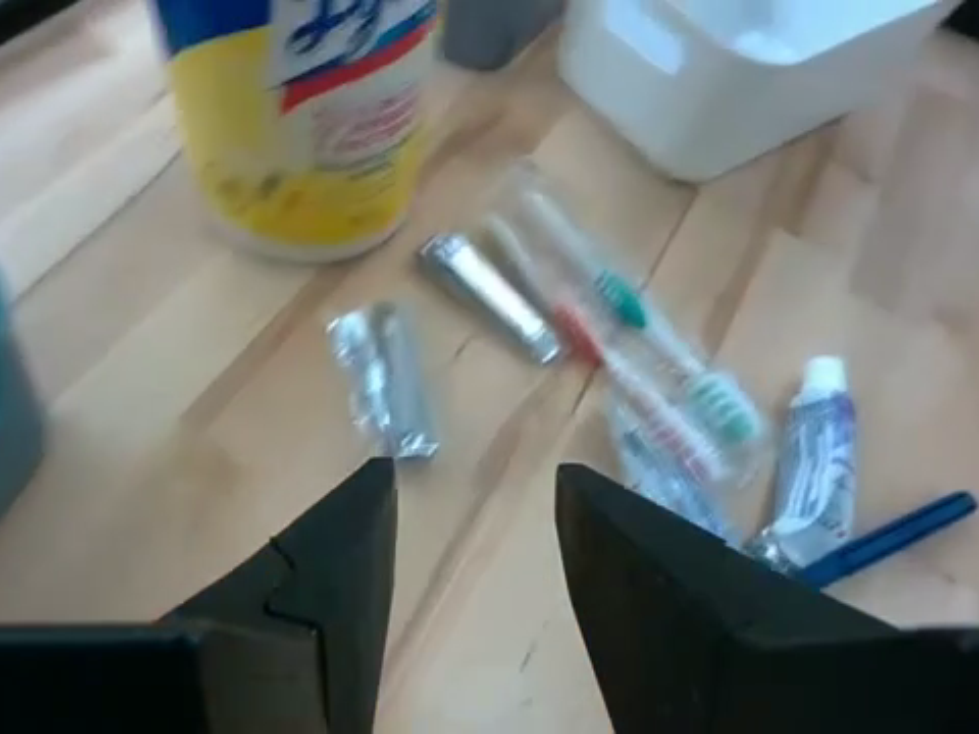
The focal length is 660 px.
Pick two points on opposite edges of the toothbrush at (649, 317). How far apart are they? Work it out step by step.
Physical span ≈ 15.6 cm
Edge pixels: (547, 197), (752, 440)
Apparent span = √((752 - 547)² + (440 - 197)²) = 318 px
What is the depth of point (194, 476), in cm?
25.6
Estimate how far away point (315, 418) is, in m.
0.27
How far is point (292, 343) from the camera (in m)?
0.29
